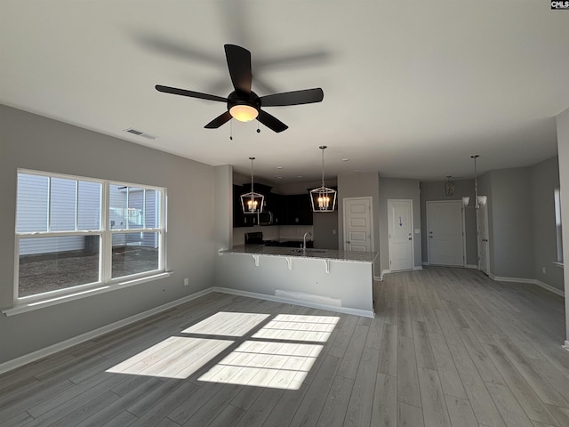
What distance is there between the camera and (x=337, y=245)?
23.0ft

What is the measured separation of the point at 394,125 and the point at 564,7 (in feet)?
5.55

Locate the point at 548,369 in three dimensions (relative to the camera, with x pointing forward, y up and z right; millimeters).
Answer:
(2271, -1528, 2591)

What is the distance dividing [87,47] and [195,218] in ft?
10.7

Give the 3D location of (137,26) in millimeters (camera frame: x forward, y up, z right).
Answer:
(1444, 1166, -916)

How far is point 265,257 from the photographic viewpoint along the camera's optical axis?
4.51 metres

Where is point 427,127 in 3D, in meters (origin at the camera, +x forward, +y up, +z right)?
(3.03, 1.12, 1.87)

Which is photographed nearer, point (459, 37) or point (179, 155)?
point (459, 37)

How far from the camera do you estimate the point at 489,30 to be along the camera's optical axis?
1483 millimetres

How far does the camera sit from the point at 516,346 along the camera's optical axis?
269cm

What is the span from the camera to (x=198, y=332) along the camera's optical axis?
3.14 m

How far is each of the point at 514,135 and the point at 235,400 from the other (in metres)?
4.81

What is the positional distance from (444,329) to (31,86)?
5290mm

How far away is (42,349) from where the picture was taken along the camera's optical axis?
2.58m

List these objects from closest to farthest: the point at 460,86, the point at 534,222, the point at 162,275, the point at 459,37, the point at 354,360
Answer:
the point at 459,37, the point at 460,86, the point at 354,360, the point at 162,275, the point at 534,222

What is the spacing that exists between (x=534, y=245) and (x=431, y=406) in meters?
5.60

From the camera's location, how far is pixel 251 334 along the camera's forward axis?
10.2ft

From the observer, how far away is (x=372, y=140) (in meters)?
3.52

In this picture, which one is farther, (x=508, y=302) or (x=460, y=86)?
(x=508, y=302)

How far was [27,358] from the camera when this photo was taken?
2465mm

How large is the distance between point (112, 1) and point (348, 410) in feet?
10.3

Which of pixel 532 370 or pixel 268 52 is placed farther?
pixel 532 370

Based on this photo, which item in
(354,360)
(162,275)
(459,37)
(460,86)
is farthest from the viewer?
(162,275)
